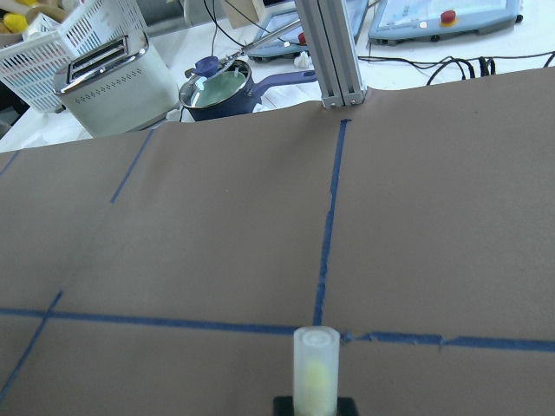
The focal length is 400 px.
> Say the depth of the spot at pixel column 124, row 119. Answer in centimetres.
95.8 cm
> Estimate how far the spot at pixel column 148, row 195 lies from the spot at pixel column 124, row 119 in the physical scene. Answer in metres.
0.367 m
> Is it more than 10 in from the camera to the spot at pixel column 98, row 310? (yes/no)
yes
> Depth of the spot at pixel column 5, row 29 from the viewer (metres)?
1.145 m
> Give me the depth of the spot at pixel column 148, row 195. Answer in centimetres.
68.1 cm
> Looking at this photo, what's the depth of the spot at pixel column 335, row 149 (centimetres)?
59.9 cm
